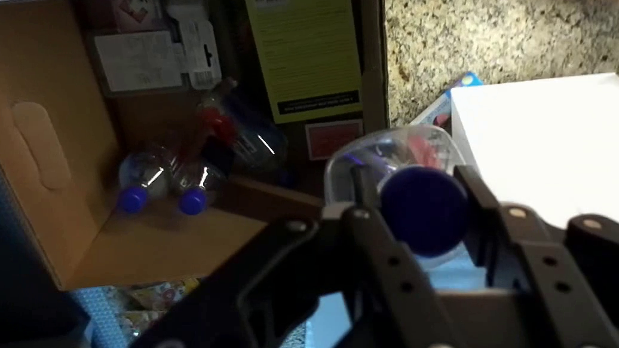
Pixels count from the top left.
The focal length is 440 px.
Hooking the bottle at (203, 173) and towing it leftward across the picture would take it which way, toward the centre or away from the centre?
away from the centre
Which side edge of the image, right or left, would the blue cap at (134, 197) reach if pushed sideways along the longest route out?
right
